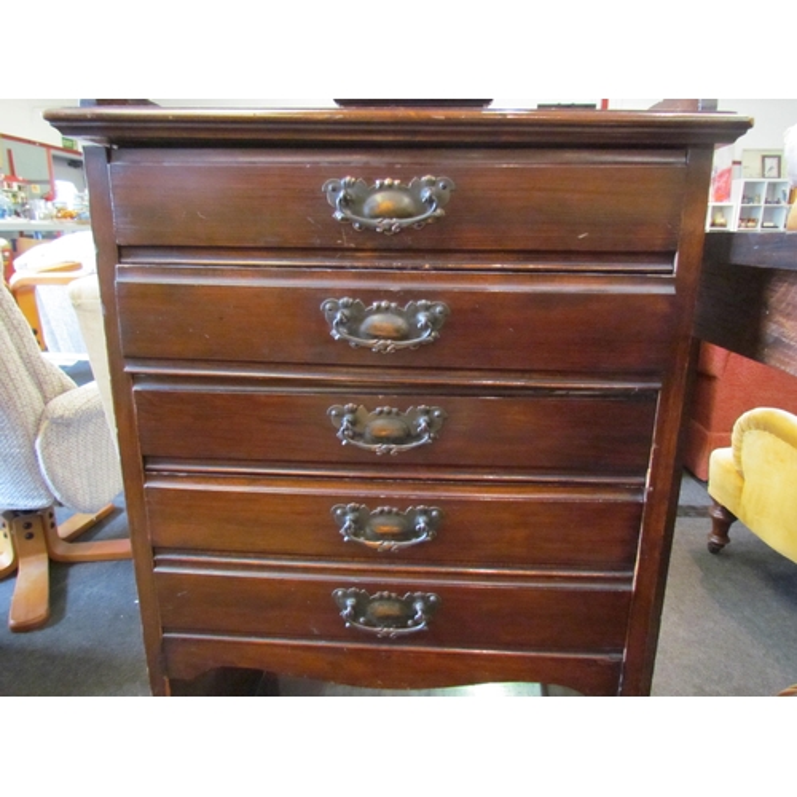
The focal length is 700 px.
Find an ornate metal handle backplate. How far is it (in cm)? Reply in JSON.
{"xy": [388, 203], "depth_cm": 54.3}
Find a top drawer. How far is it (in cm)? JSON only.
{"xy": [464, 225], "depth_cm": 55.0}
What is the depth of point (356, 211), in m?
0.550
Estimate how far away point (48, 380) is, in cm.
99.7
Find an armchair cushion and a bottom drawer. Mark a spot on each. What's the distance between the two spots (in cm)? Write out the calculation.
Armchair cushion: at (78, 450), depth ≈ 101.3 cm
Bottom drawer: at (391, 608), depth ≈ 63.2 cm
Gap in the image plane ≈ 47.3 cm
Depth gap = 101.3 - 63.2 = 38.1 cm
Distance = √(gap in the image plane² + depth gap²) = √(47.3² + 38.1²) = 60.7 cm
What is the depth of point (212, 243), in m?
0.567
